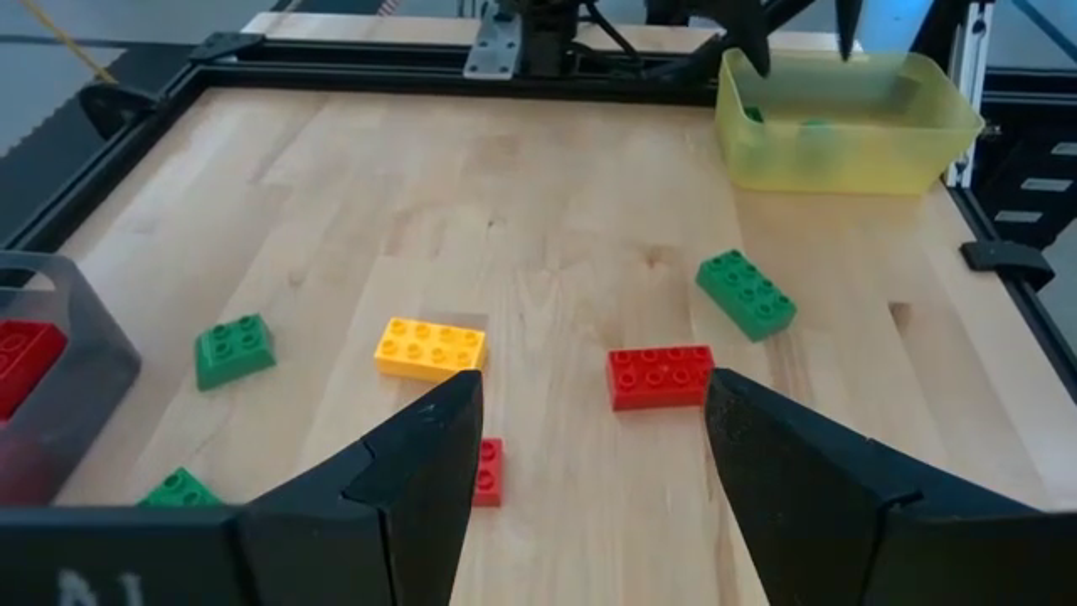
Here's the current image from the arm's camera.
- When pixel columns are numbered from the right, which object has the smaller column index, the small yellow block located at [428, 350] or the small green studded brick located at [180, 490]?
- the small yellow block
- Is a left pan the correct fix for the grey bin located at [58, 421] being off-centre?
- yes
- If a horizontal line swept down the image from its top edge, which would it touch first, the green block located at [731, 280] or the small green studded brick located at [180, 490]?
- the green block
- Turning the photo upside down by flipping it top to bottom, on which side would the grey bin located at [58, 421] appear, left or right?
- left
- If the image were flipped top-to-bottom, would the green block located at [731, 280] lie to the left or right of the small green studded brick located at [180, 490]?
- right
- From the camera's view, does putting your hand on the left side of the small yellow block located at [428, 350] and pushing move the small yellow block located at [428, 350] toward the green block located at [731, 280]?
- yes
